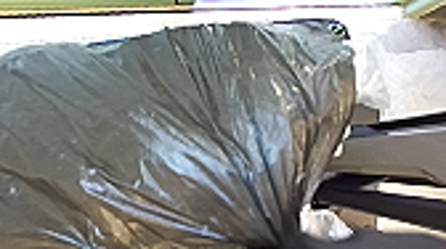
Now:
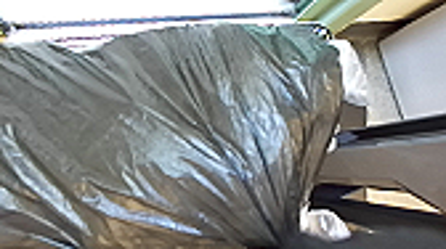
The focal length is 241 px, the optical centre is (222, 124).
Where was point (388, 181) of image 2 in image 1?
[414, 170]
